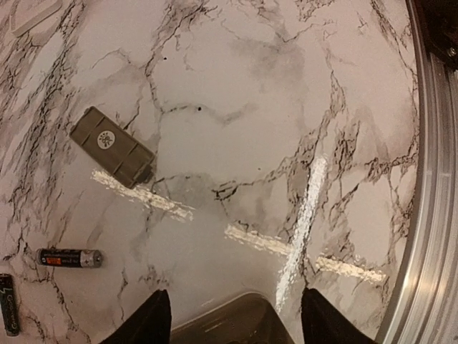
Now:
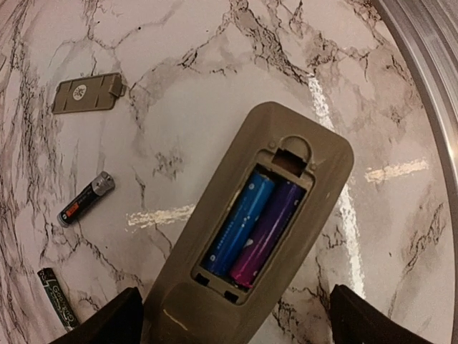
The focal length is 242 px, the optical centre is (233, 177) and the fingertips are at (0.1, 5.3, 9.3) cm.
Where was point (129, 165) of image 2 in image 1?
[121, 257]
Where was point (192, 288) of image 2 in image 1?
out of view
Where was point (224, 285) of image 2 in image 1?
out of view
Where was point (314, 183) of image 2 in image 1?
out of view
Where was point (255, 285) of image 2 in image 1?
out of view
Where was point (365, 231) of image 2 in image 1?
out of view
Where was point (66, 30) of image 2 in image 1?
[130, 38]
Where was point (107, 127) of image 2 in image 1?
[116, 204]
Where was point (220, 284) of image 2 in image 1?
out of view
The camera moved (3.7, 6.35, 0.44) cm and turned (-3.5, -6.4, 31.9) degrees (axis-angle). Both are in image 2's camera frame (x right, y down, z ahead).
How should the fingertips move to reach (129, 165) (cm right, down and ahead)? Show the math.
In image 1: (121, 257)
Lens distortion: too large to triangulate
Depth ≈ 11.9 cm
Right of the camera ≈ -5.4 cm
Down from the camera ≈ -0.6 cm
Offset = (right, down, depth) − fingertips = (-5.4, -0.6, 11.9) − (0.1, 5.3, 9.3) = (-5.5, -5.9, 2.6) cm
Between the fingers? no
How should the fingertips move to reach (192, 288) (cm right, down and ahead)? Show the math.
In image 1: out of view, so can't triangulate
Depth ≈ 8.6 cm
Right of the camera ≈ -1.6 cm
Down from the camera ≈ 4.3 cm
Offset = (right, down, depth) − fingertips = (-1.6, 4.3, 8.6) − (0.1, 5.3, 9.3) = (-1.7, -1.0, -0.7) cm
Between the fingers? maybe
